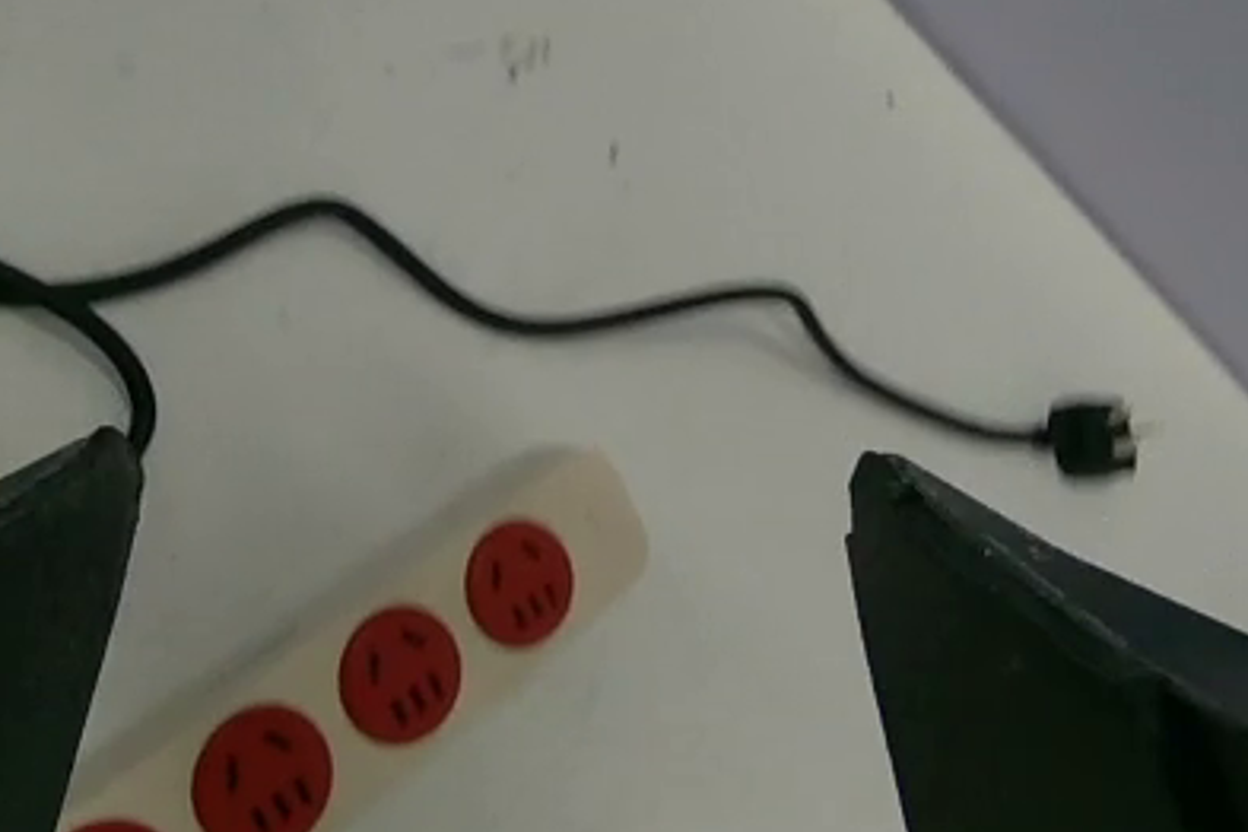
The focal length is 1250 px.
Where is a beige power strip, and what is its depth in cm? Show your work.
Pixel: (208, 808)
Edge pixels: (229, 681), (345, 824)
Span in the image = √((345 − 229)² + (824 − 681)²) = 184 px
Physical span ≈ 4.8 cm
Distance from the camera = focal length × physical span / span in the image = 1250 × 4.8 / 184 = 32.6 cm
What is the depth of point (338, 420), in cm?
37.9
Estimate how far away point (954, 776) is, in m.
0.112
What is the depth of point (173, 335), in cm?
36.0
